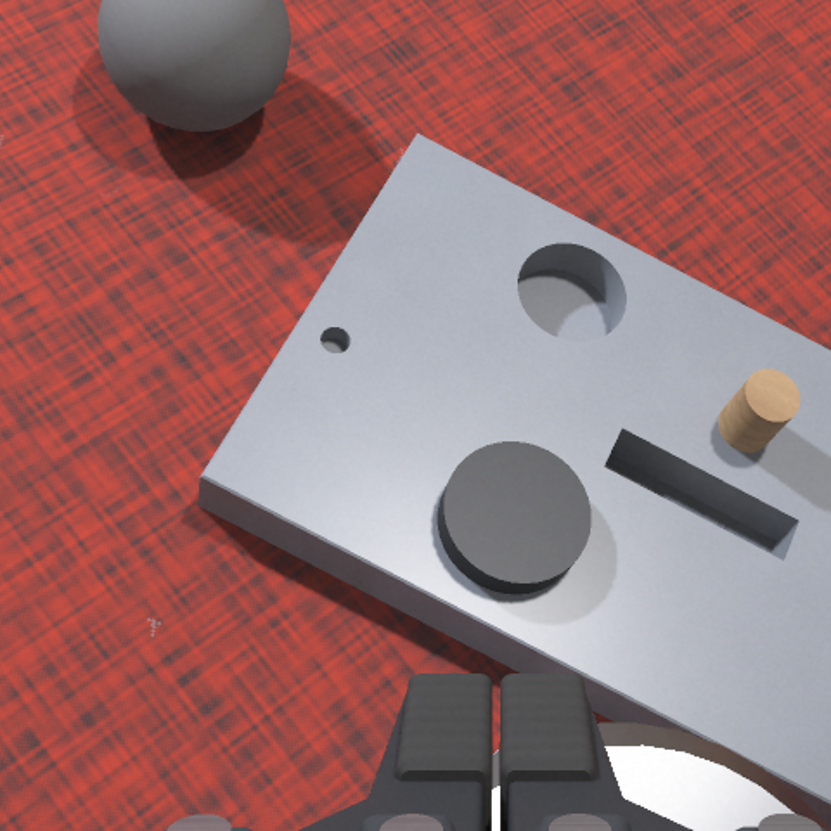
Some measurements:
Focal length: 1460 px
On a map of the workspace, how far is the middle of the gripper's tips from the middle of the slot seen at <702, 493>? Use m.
0.121
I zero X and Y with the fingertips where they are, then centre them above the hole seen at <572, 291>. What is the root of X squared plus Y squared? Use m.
0.149
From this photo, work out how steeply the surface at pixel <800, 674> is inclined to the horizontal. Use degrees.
0
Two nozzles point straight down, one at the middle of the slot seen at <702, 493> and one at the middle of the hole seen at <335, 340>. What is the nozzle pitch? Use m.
0.086
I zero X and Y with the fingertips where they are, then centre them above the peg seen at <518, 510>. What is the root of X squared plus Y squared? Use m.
0.089
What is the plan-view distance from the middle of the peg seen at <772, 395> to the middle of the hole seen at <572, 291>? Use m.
0.050
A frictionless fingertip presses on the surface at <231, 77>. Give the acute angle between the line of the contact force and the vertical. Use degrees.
64
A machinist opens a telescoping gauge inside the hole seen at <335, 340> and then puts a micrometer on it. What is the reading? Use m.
0.006
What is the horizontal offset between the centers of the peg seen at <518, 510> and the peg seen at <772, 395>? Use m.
0.061
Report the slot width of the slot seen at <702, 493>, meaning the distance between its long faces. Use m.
0.011
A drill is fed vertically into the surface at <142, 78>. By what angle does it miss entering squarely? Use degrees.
77
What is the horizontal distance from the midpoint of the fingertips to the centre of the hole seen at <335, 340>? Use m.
0.121
